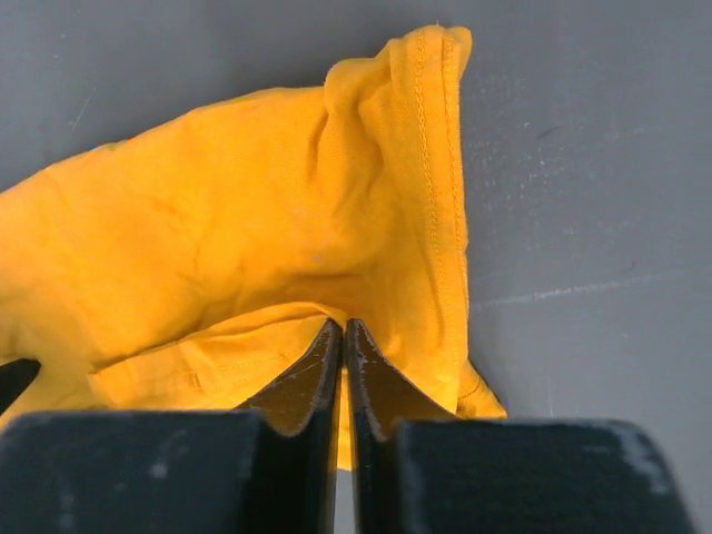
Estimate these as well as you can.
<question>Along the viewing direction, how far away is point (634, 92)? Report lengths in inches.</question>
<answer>Approximately 6.0 in.</answer>
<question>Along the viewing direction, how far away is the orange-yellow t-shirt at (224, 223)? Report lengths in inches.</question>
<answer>Approximately 6.4 in.</answer>
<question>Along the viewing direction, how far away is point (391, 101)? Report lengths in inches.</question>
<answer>Approximately 4.6 in.</answer>
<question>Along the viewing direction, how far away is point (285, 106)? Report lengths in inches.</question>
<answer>Approximately 5.1 in.</answer>
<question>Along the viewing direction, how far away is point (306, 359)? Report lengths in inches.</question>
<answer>Approximately 4.1 in.</answer>
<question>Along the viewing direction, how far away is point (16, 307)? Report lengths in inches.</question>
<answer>Approximately 8.1 in.</answer>
